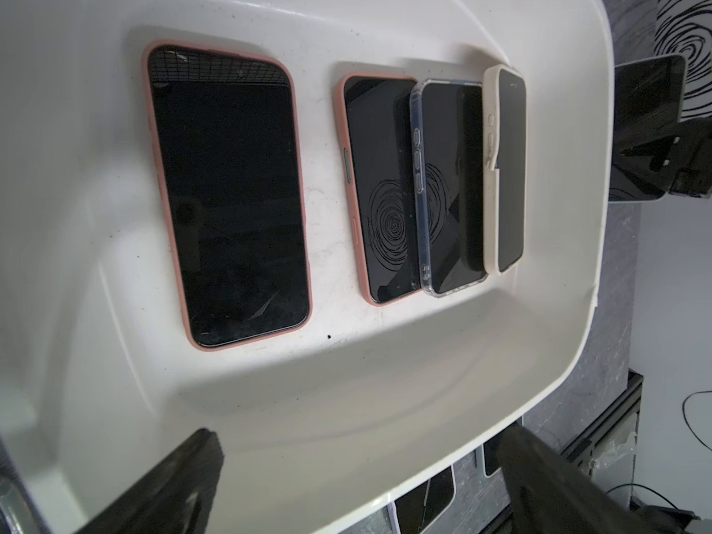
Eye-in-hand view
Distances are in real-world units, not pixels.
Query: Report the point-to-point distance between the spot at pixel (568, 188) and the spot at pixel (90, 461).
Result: 34.6 cm
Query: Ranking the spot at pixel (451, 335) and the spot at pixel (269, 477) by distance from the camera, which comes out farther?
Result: the spot at pixel (451, 335)
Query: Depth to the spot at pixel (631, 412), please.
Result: 55.8 cm
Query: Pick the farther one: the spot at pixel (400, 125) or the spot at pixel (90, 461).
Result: the spot at pixel (400, 125)
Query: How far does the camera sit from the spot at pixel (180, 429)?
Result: 17.9 cm
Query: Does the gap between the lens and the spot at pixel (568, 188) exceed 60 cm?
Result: no
